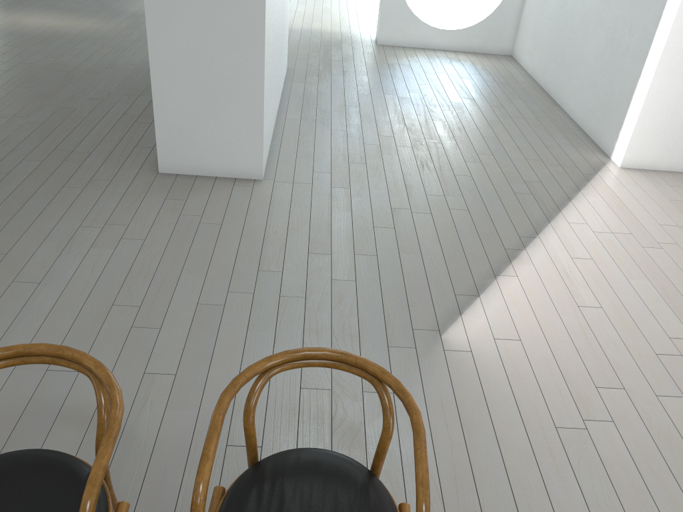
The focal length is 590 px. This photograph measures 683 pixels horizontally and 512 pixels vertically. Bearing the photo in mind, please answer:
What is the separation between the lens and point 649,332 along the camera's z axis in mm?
2994

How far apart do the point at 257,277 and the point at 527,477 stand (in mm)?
1603

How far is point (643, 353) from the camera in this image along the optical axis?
2.85m

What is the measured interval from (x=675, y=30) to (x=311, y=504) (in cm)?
425

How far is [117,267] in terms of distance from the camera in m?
3.07

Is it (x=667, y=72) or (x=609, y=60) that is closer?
(x=667, y=72)

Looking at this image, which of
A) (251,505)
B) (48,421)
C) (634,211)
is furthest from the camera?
(634,211)

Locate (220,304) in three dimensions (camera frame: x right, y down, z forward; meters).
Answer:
(-0.59, 0.32, 2.89)

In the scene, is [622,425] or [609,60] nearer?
[622,425]

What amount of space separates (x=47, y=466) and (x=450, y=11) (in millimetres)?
9672

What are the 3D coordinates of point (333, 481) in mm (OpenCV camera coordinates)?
(-20, 639, 1551)

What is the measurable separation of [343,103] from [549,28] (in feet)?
8.57

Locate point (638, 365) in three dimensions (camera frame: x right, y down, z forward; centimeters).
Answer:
(139, 60, 277)

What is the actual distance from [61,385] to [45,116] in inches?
119

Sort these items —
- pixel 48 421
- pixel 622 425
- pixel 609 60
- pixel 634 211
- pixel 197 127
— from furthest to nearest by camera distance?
pixel 609 60, pixel 634 211, pixel 197 127, pixel 622 425, pixel 48 421

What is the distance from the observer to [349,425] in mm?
2331

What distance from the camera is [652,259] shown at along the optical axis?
3607 millimetres

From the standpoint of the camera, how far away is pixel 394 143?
15.8 feet

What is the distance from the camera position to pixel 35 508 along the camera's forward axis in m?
1.42

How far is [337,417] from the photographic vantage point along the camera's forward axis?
2359mm

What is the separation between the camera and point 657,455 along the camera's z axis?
2.33 metres

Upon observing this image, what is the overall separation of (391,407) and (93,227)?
243cm

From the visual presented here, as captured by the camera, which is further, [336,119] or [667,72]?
[336,119]
